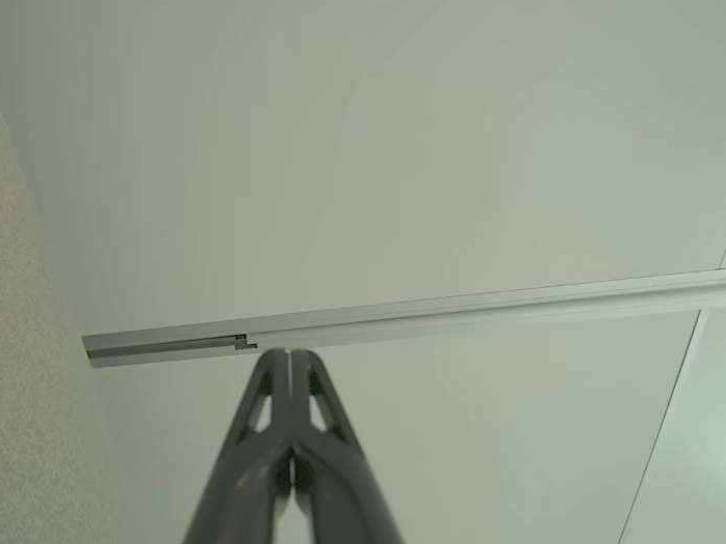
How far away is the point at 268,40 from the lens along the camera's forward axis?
409 millimetres

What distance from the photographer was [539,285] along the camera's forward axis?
19.81 inches

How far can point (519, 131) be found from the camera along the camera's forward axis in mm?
457

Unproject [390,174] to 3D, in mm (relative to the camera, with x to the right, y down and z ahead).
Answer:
(22, -84, 454)

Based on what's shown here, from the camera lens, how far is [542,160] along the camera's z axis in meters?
0.464

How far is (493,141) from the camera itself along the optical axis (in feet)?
1.495

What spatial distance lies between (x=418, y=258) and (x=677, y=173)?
0.820ft

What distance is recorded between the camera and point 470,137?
454 mm

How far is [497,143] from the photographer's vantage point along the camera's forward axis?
45.6cm

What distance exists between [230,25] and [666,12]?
0.368 m

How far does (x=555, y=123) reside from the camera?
1.517ft

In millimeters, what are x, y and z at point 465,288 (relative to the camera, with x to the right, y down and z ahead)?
(95, 16, 500)

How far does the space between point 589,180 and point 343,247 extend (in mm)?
222

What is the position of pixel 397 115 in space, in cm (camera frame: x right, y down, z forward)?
(2.8, -13.2, 44.3)

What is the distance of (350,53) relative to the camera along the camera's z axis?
1.382ft

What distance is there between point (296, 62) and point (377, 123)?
0.083 m

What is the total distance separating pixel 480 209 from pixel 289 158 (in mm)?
173

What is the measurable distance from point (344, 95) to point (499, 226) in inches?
6.96
